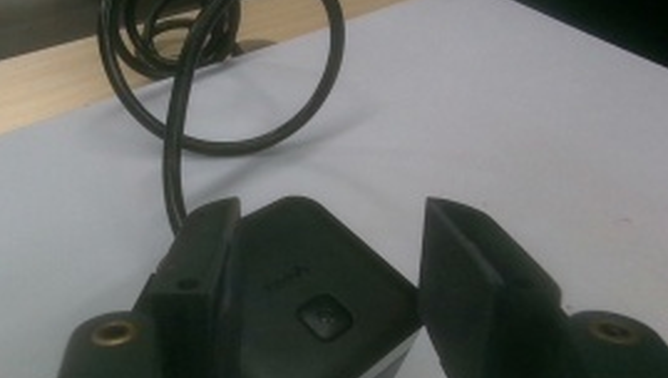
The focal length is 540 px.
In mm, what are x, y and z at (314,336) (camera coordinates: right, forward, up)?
(-5, 136, -38)

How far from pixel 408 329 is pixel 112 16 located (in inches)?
7.72

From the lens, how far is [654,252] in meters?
0.285

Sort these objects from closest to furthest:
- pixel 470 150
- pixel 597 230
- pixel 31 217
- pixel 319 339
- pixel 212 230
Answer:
pixel 212 230, pixel 319 339, pixel 31 217, pixel 597 230, pixel 470 150

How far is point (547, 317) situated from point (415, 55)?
340 mm

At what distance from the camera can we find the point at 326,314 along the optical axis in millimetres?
142

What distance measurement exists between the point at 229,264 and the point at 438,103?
0.936 feet

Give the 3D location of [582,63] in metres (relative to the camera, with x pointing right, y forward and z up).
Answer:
(0.189, 0.437, 0.096)

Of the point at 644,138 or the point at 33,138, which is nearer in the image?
the point at 33,138

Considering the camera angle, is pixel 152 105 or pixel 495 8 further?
pixel 495 8

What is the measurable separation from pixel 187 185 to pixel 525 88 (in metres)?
0.254

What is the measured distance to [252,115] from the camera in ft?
0.994

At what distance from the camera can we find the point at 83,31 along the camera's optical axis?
151.7 cm

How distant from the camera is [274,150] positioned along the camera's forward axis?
28.4 centimetres

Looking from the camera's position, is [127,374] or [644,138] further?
[644,138]

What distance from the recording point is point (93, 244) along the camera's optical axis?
0.213 meters

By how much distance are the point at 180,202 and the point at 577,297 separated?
17.9 cm

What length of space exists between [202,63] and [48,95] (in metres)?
0.095

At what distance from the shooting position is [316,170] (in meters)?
0.278

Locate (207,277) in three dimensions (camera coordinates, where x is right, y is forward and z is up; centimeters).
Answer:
(-1.9, 7.7, -1.3)

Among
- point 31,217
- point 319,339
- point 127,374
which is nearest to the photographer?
point 127,374

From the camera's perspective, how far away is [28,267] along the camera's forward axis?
199mm

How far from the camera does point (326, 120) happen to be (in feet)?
1.025
